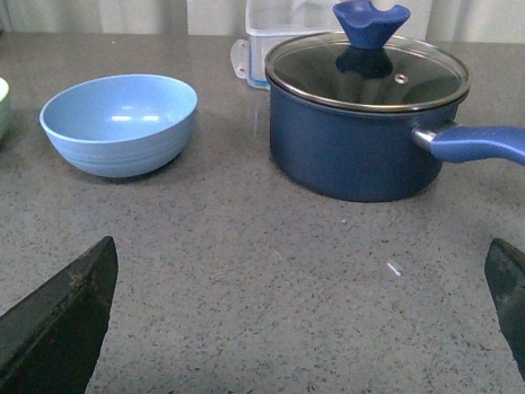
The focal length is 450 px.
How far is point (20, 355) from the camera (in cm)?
6.6
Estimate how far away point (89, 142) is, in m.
0.338
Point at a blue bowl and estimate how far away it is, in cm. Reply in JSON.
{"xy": [115, 125], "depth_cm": 44.7}
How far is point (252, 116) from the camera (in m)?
0.499
